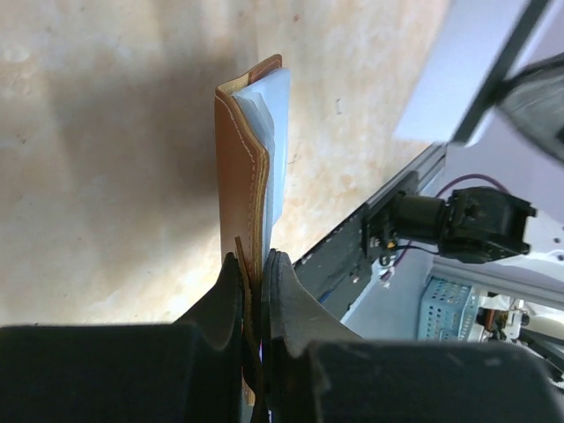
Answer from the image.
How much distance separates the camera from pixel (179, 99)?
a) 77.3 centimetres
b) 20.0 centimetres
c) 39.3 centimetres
b

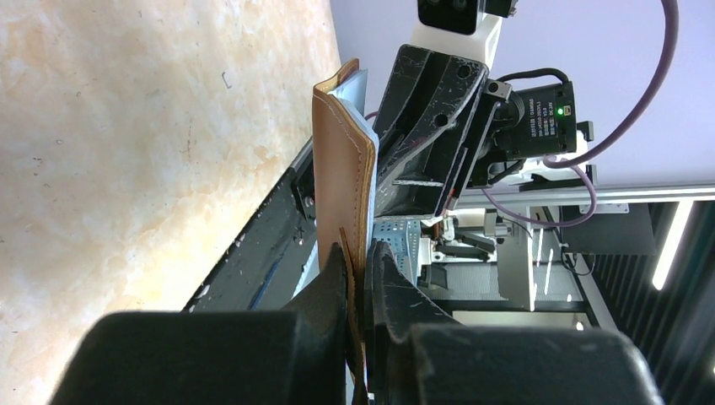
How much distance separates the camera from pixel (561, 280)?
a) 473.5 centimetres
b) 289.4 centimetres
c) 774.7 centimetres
a

